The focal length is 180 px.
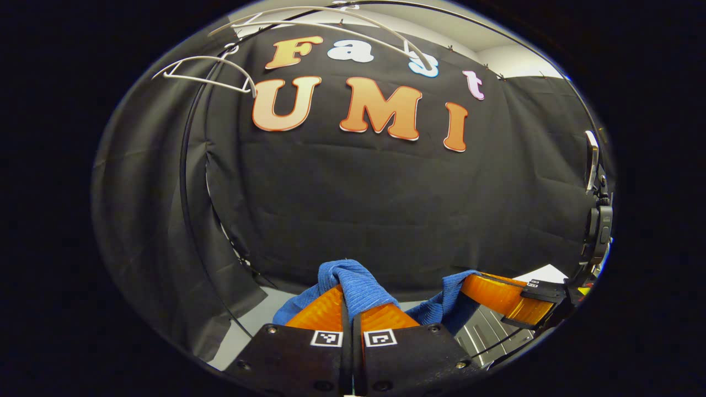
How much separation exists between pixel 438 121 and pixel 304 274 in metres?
1.075

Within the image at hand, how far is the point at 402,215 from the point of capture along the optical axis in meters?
0.768

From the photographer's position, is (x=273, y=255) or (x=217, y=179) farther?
(x=273, y=255)

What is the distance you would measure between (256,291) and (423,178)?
110.4 cm

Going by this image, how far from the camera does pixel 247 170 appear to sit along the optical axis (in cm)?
67.9

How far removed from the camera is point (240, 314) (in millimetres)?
603

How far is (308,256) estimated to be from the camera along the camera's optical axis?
802 mm

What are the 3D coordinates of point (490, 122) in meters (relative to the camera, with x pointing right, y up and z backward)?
(0.729, 0.467, -0.625)

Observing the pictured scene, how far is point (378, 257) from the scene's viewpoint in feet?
2.718

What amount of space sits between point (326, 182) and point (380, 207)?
10.26 inches

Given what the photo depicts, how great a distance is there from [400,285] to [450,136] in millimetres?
951

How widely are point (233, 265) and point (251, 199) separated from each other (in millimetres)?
396

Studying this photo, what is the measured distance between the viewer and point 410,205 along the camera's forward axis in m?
0.753

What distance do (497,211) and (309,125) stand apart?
110.0 cm

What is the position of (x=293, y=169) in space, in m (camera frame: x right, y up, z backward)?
(-0.246, 0.148, -0.690)

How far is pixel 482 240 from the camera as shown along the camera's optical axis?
0.819 meters

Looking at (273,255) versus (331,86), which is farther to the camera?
(273,255)

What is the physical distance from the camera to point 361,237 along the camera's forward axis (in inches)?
31.20

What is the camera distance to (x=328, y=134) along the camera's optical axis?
659 mm

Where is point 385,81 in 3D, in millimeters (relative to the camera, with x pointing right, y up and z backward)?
(141, 582, -590)

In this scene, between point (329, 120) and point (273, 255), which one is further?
point (273, 255)
